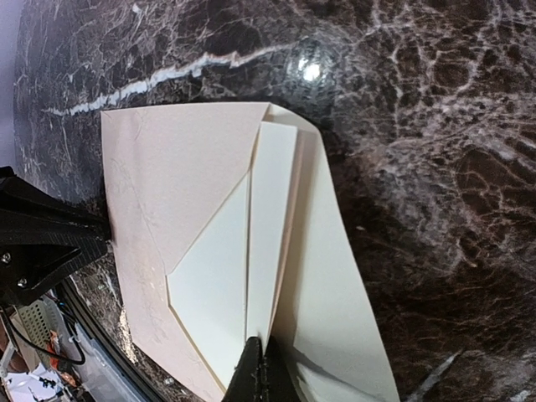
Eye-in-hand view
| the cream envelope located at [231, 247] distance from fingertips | 3.8 centimetres |
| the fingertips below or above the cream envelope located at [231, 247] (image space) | below |
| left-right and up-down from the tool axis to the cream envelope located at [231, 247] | left by 1.0 centimetres; up by 3.3 centimetres |
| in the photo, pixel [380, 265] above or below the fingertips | above |
